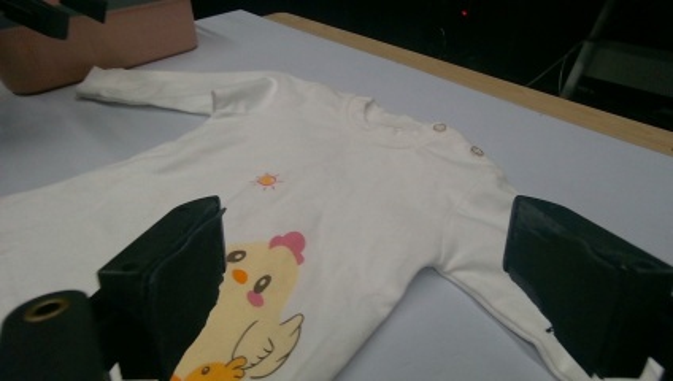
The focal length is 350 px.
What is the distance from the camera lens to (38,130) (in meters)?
0.357

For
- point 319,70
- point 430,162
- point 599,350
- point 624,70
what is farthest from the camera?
point 624,70

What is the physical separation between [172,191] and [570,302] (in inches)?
10.87

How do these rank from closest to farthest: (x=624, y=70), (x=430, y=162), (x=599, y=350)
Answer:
(x=599, y=350) → (x=430, y=162) → (x=624, y=70)

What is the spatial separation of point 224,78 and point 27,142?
0.217 m

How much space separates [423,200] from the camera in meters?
0.267

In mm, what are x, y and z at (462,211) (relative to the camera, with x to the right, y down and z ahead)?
(94, 16, 257)

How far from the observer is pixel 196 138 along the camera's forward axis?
33.1cm

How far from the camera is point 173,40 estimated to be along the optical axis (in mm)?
500

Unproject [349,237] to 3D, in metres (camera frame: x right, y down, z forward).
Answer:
(0.010, 0.033, 0.242)

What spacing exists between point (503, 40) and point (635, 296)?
1.914 metres

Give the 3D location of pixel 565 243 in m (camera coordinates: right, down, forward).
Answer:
(0.049, 0.011, 0.073)

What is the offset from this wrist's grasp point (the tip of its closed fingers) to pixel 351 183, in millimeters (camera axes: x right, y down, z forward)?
(4, -12, 171)

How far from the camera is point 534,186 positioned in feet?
0.934

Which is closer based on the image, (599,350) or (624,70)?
(599,350)

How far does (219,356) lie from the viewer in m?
0.181

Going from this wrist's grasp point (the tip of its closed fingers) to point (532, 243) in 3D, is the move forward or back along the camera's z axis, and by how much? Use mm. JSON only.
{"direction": "back", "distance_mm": 29}

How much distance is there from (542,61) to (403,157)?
1.675 metres

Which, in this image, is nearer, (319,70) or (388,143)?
(388,143)

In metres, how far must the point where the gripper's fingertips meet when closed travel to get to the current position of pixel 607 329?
0.067

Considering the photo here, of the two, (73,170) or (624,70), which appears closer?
(73,170)

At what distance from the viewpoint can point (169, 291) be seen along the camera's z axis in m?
0.064

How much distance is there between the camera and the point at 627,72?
1.364 meters

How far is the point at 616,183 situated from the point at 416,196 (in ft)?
0.568

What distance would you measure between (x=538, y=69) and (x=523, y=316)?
1.784 metres

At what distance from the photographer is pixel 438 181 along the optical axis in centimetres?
28.2

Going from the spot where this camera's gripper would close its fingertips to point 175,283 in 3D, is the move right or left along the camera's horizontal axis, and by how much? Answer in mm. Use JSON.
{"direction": "left", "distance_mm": 40}
